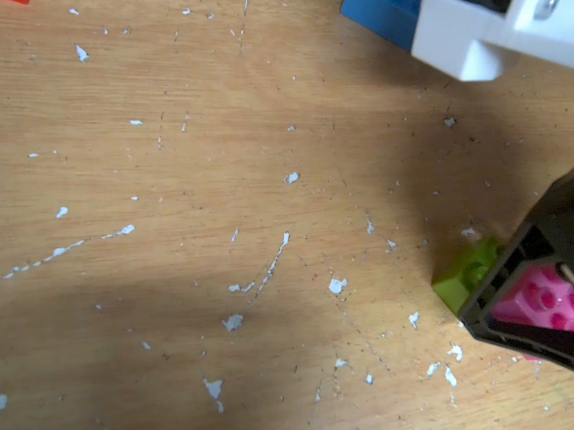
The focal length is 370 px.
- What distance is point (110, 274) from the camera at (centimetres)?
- Close to 14.5 centimetres.
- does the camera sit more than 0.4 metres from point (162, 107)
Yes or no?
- no
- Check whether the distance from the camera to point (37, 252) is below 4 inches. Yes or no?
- no
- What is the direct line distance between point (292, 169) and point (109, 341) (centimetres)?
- Around 10.6 centimetres.
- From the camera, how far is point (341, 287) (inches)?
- Around 6.6 inches.
